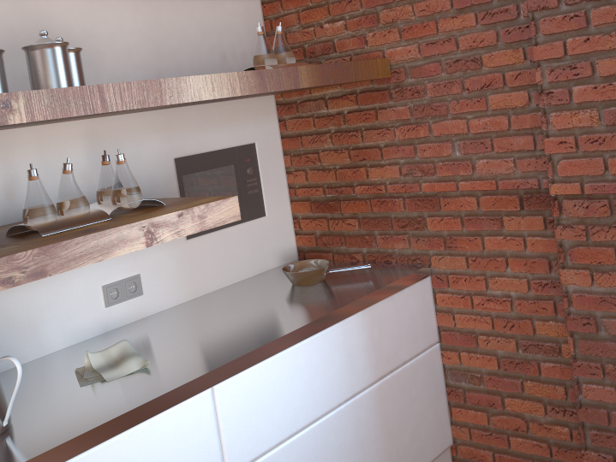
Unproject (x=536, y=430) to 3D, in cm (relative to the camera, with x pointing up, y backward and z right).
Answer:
(-74, -292, 86)

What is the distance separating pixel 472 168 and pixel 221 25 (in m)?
1.23

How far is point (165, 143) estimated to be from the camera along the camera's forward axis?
9.71ft

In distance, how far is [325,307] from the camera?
105 inches

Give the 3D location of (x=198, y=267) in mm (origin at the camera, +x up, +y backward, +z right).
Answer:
(-143, -3094, -442)

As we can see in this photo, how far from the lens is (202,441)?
220cm

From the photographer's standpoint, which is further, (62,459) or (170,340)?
(170,340)

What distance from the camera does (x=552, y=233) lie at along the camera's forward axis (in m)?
2.69

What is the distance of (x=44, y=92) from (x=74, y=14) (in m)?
0.91

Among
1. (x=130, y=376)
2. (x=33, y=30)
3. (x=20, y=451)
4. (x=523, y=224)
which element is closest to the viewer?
(x=20, y=451)

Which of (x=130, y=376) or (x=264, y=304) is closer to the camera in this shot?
(x=130, y=376)

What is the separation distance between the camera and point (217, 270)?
317 cm

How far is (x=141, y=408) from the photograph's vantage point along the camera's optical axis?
2040 mm

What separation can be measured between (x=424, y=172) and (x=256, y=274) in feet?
2.89

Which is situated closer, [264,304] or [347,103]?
[264,304]

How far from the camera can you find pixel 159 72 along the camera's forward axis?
2.93 metres

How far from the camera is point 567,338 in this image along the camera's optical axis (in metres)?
2.75

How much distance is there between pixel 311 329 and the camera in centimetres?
253

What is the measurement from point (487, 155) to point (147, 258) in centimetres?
134

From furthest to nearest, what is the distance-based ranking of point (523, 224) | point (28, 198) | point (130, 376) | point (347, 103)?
point (347, 103), point (523, 224), point (130, 376), point (28, 198)

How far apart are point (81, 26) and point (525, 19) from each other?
1.58 m

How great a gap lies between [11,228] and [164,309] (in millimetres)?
907

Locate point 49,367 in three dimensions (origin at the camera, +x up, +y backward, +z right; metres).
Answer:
(-0.43, -2.48, -0.82)
